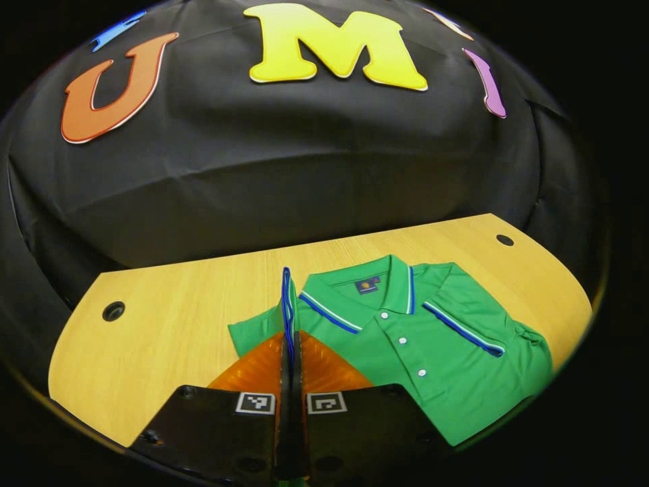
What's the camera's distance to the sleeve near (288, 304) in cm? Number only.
16.7

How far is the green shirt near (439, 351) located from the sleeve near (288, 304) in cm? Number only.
17.0

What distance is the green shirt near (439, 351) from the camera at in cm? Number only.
17.8

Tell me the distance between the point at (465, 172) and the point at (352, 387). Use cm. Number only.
53.9

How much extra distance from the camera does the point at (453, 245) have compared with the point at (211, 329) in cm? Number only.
15.5

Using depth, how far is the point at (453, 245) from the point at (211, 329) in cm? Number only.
44.9

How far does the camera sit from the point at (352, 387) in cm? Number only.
7.7

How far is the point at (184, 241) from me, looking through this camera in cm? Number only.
34.4

